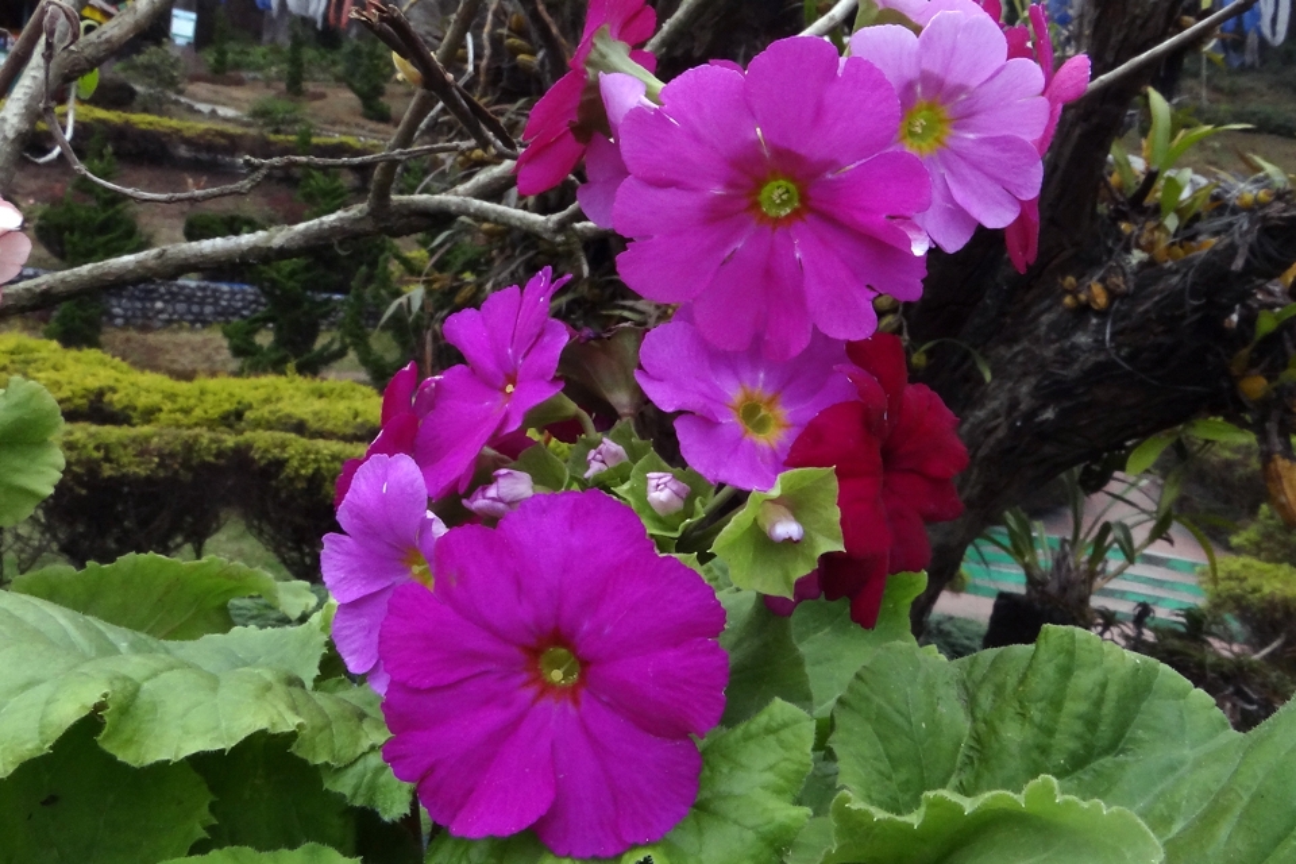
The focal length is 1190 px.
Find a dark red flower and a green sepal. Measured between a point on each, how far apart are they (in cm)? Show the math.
Dark red flower: pixel (883, 474), depth ≈ 17.6 cm
Green sepal: pixel (783, 556), depth ≈ 15.6 cm
Difference in the image plane ≈ 2.0 cm
Depth difference = 17.6 − 15.6 = 2.0 cm
Straight-line distance = √(difference in the image plane² + depth difference²) = √(2.0² + 2.0²) = 2.8 cm
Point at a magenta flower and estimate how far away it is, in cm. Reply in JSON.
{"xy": [774, 199], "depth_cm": 16.4}
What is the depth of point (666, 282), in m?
0.163
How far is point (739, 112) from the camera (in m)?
0.159
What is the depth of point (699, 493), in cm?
17.2
